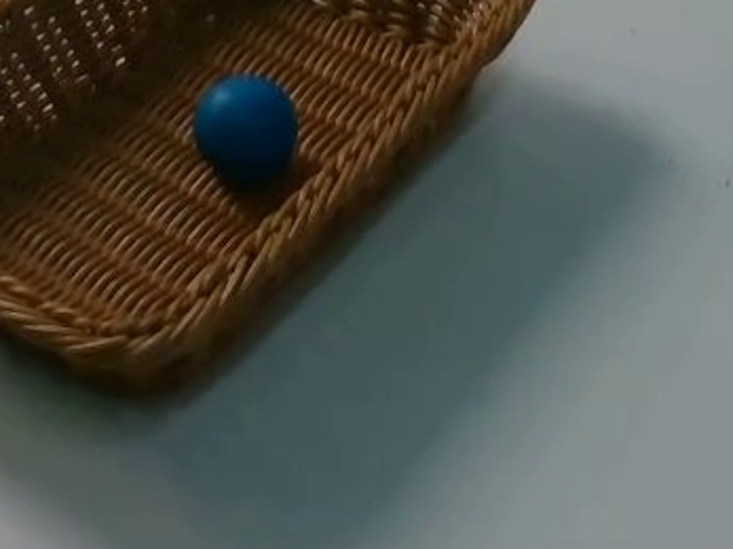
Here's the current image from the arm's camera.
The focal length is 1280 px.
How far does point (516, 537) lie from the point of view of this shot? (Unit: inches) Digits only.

17.6

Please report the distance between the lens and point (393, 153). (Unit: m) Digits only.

0.544

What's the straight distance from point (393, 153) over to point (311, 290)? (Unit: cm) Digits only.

6.8

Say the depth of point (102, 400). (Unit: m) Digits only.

0.487

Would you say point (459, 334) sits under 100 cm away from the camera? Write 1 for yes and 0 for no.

1

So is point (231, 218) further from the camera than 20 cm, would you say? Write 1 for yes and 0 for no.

1

